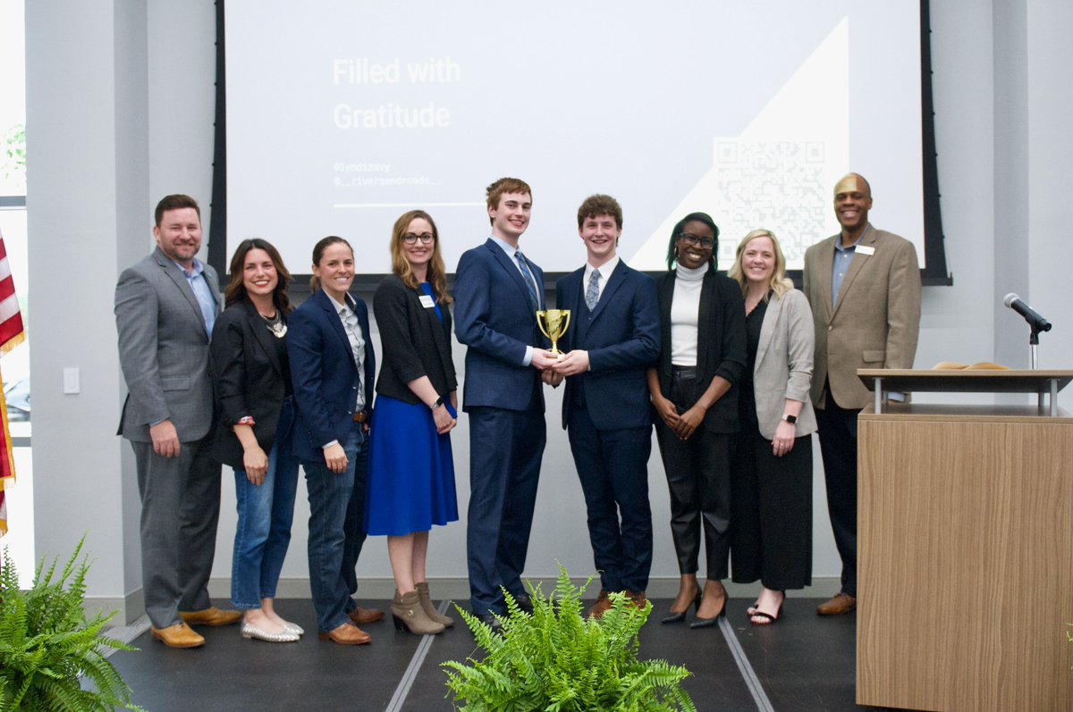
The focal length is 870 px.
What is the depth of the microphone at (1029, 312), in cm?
257.6
